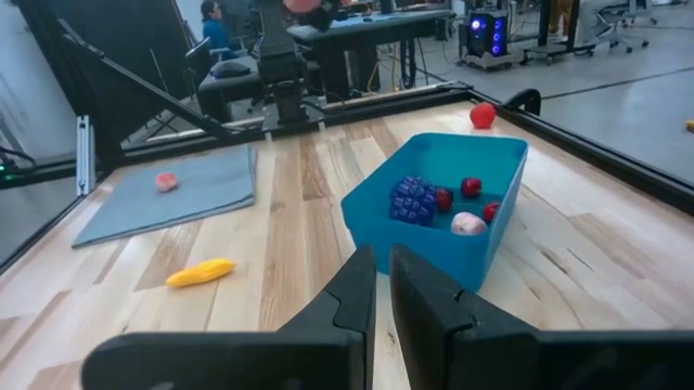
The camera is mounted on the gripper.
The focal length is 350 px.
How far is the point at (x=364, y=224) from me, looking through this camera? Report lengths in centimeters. 29.3
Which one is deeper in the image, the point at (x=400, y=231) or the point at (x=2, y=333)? point at (x=2, y=333)
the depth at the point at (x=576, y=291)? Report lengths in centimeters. 27.0
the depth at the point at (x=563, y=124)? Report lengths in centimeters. 268.0
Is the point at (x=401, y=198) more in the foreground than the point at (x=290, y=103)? yes
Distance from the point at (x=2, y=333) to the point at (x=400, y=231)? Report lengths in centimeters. 37.4
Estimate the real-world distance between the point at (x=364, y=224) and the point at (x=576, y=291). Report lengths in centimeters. 17.2
